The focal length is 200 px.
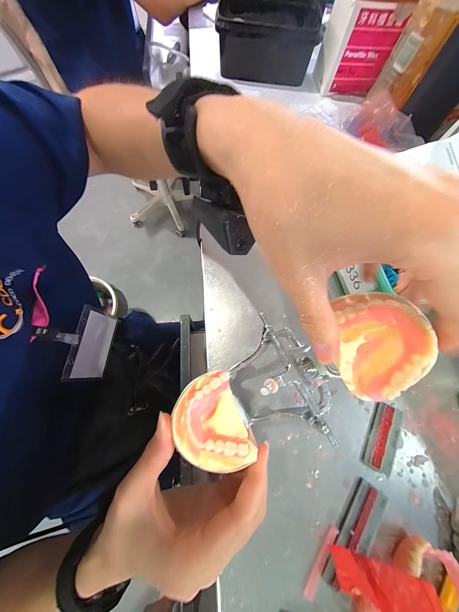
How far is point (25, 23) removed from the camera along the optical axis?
0.566m

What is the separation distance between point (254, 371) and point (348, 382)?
101 millimetres

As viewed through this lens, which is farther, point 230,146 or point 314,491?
point 314,491

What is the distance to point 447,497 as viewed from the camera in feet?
0.612

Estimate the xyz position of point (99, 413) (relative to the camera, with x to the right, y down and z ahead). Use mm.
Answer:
(-205, 170, 316)

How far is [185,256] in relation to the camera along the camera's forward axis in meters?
1.212

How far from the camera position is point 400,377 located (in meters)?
0.106

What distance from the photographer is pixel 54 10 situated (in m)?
0.524

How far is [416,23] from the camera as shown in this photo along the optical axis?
0.895 ft

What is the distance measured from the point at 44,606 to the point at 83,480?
0.187 meters

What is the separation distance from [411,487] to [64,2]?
1.151 meters

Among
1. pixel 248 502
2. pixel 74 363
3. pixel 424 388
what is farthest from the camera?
pixel 74 363

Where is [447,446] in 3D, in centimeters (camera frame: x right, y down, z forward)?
(21.7, 14.0, 19.8)

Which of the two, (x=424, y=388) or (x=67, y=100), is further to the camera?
(x=424, y=388)

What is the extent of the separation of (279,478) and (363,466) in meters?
0.082

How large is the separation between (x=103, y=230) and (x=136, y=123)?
131.3 centimetres

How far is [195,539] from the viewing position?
12.2cm

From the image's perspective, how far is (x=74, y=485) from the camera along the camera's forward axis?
32.7cm

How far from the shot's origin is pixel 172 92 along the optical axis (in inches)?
3.94

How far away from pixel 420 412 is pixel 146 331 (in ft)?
1.586

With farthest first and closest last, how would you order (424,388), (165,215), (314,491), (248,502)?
(165,215)
(424,388)
(314,491)
(248,502)

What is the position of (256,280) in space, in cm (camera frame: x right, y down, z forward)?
(3.3, -3.2, 24.9)

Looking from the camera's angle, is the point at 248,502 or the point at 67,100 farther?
the point at 67,100
